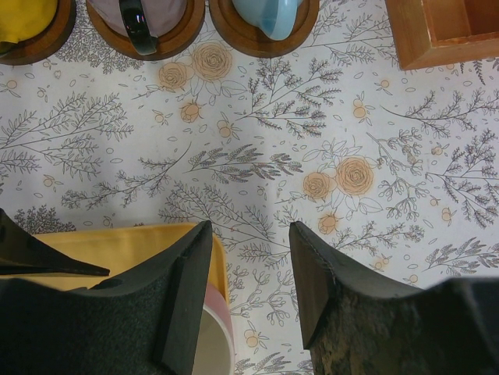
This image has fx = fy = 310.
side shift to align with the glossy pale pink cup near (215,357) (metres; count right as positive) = -0.022
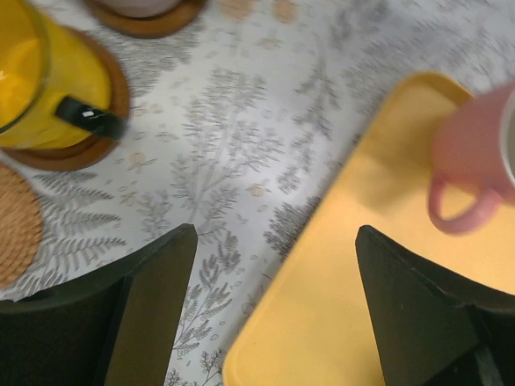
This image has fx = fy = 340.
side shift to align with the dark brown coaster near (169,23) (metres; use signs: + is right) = -0.082
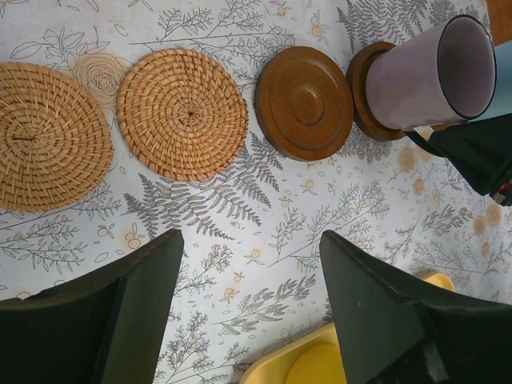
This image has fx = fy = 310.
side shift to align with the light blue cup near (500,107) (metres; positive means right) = 0.269
